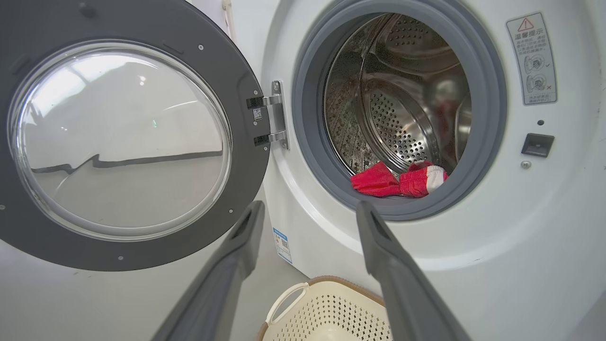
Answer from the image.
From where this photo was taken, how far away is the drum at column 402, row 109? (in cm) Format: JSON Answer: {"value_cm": 63.3}
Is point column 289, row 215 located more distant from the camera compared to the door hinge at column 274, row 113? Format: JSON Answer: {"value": true}
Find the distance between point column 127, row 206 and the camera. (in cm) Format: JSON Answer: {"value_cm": 36.2}
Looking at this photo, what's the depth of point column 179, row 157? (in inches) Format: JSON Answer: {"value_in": 15.0}
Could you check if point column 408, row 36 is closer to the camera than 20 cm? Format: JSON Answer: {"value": false}
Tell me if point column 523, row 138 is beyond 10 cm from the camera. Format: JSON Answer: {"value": true}
